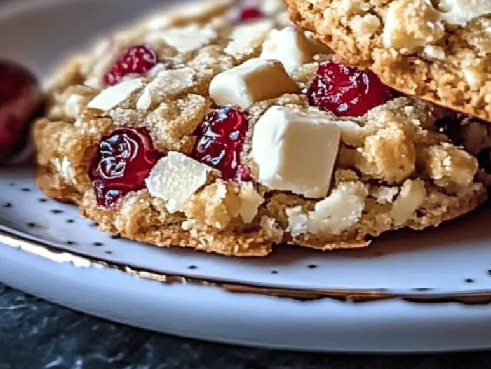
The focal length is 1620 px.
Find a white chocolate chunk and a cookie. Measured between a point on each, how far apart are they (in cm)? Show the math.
White chocolate chunk: pixel (295, 149), depth ≈ 24.8 cm
Cookie: pixel (249, 137), depth ≈ 25.4 cm
Gap in the image plane ≈ 0.7 cm
Depth gap = 25.4 − 24.8 = 0.6 cm
Distance = √(gap in the image plane² + depth gap²) = √(0.7² + 0.6²) = 0.9 cm
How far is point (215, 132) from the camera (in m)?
0.256
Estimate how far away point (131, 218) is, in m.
0.250
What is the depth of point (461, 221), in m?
0.258
